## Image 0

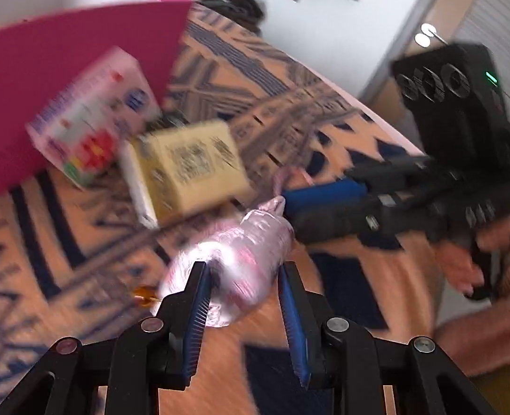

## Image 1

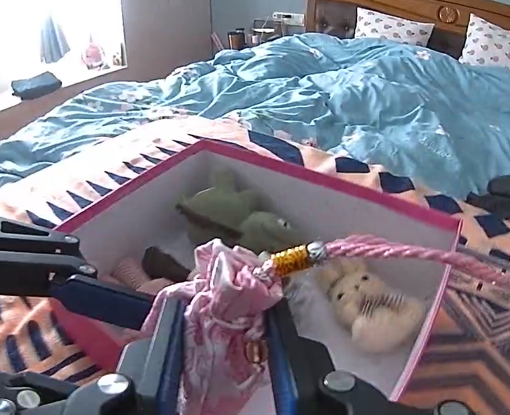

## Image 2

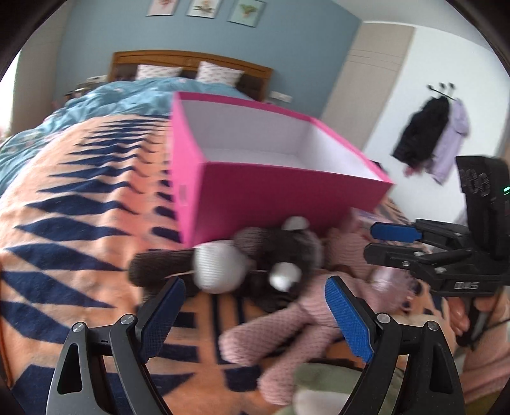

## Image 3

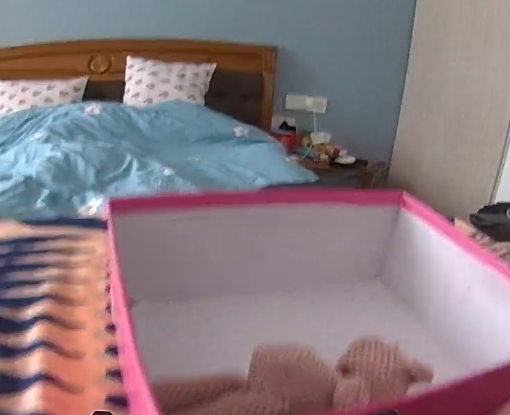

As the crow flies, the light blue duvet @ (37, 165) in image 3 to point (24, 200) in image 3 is 24 cm.
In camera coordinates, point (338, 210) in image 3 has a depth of 41 cm.
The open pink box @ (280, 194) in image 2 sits 15 cm from the camera.
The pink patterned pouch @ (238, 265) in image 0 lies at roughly 11 cm from the camera.
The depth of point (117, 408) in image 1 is 7 cm.
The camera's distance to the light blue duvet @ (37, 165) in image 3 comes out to 103 cm.
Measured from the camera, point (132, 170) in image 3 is 109 cm away.
